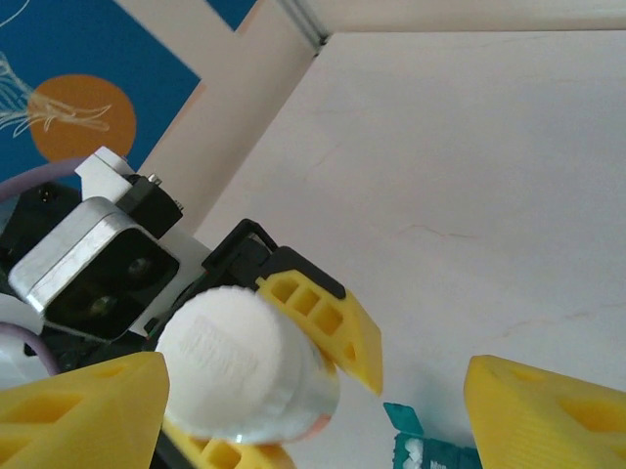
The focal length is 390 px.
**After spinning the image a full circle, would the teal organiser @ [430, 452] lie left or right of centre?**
right

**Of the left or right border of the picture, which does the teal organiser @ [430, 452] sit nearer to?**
right

